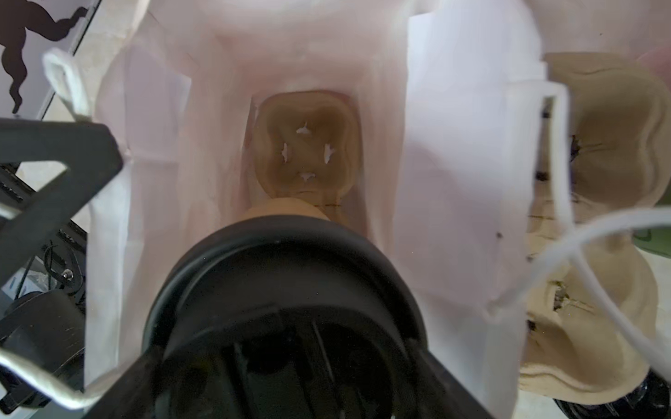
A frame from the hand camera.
Question: Tell me the distance from the viewpoint to pixel [99, 243]. Reply in plain English.
Answer: I'd say 109 mm.

Question: How far does the camera sit from pixel [42, 20]? Reply in plain English.
Answer: The depth is 360 mm.

Question: Pixel [146, 13] is how far from the camera? Reply in plain English.
Answer: The camera is 105 mm from pixel [146, 13].

Question: Find which of pixel [547, 311] and pixel [607, 386] lies farther from the camera. Reply in plain English.
Answer: Pixel [547, 311] is deeper.

Question: how far away is pixel [77, 349] from the camera in this shot
Reply in plain English.
Answer: Roughly 245 mm.

Question: Find the distance between pixel [628, 271] and the camera. Reply in plain English.
Answer: Maybe 258 mm.

